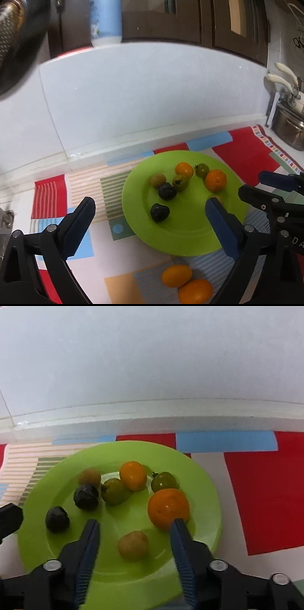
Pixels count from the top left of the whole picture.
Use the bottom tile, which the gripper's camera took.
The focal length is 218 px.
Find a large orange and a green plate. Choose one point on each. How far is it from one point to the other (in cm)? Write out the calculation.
Large orange: at (167, 507), depth ~ 19.2 cm
Green plate: at (117, 580), depth ~ 17.3 cm
Gap across the image ~ 7.8 cm
Depth gap = 19.2 - 17.3 = 1.9 cm
Distance = sqrt(gap across the image**2 + depth gap**2) = sqrt(7.8**2 + 1.9**2) = 8.0 cm
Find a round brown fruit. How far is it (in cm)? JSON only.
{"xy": [132, 544], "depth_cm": 17.7}
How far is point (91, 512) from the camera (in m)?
0.24
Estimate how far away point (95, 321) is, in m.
0.22
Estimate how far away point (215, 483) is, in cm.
25.2
